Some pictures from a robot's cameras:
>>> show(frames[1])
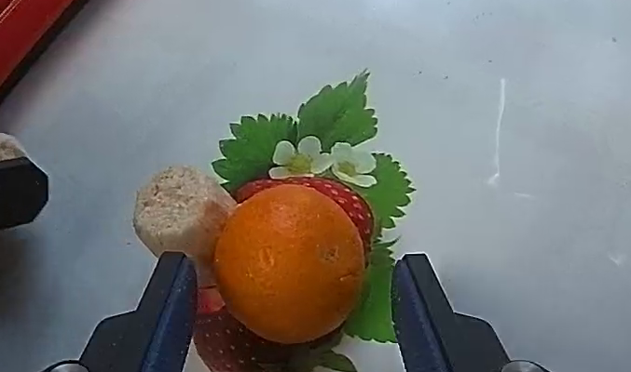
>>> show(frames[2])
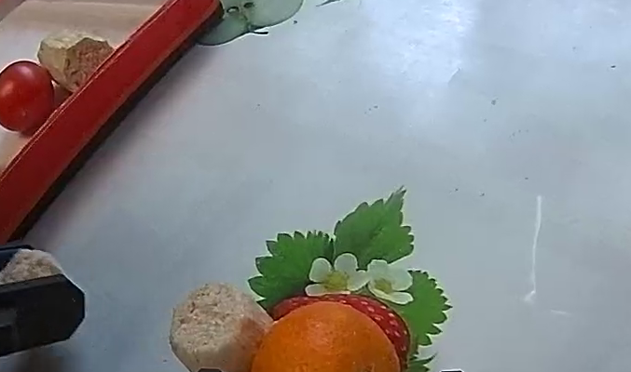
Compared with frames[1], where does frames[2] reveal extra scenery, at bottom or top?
top
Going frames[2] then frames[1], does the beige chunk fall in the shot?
no
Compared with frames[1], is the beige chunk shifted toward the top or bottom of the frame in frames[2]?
bottom
